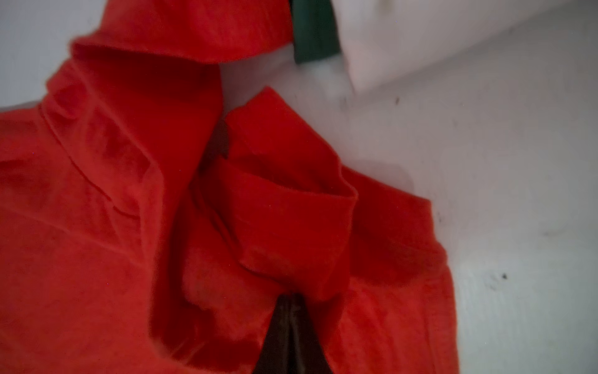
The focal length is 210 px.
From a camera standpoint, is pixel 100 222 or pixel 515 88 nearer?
pixel 515 88

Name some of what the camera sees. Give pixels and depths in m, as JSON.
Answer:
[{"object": "folded dark green t-shirt", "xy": [314, 32], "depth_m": 0.095}]

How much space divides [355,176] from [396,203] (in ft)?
0.079

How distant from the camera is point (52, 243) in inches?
5.69

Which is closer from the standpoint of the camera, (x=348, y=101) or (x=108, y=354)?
(x=348, y=101)

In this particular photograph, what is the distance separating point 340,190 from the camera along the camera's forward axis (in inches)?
4.13

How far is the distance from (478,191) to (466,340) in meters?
0.075

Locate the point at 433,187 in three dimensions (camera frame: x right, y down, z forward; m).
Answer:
(0.074, 0.001, 0.105)

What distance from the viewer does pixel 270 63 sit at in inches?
4.43

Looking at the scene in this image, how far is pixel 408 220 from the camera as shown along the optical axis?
4.16 inches

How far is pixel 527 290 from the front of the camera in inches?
4.04

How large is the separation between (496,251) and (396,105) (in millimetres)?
84

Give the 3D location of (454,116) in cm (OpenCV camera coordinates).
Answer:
(7.9, -3.1, 9.9)

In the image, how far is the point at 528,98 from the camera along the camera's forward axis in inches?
3.63

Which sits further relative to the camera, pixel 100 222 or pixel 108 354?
pixel 108 354

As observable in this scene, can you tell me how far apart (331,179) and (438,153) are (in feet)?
0.174

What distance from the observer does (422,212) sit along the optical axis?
10.5cm

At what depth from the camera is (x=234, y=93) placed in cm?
11.9
